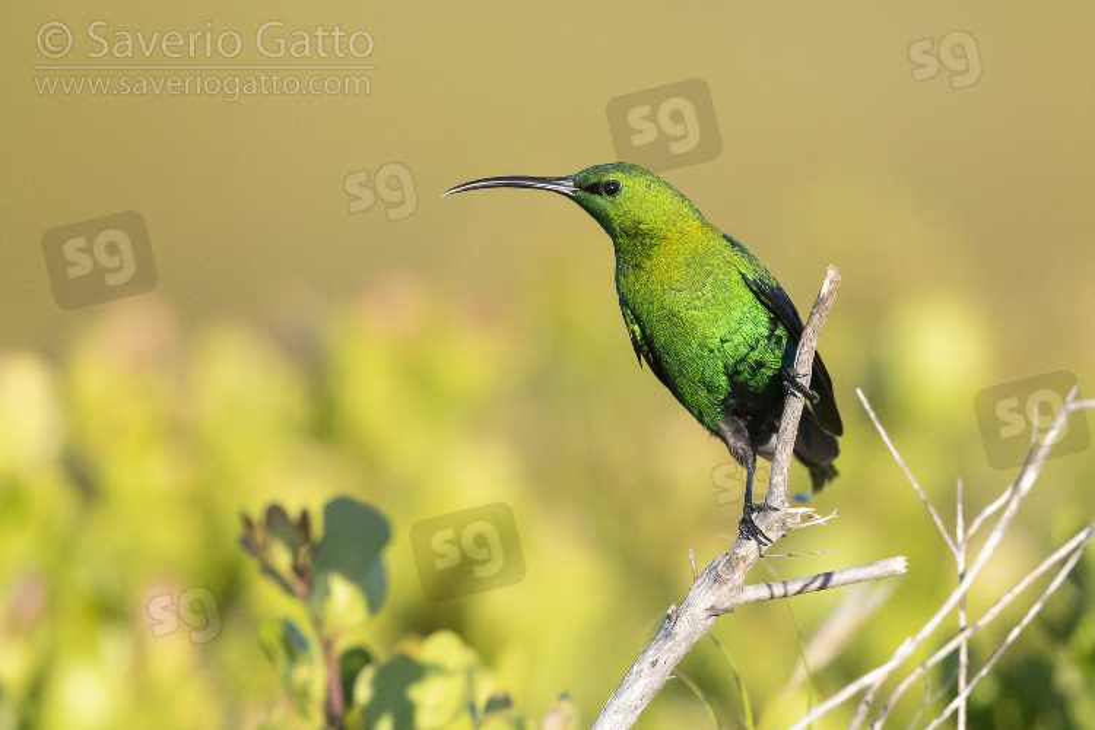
What depth would a depth sensor at the camera report for the green bird at pixel (704,317) in centimetres? Just the number.
Answer:
38.7
How wide is the green bird at pixel (704,317), so I know how far to open the claw in centimetres? Just the number.
Answer:
3.9
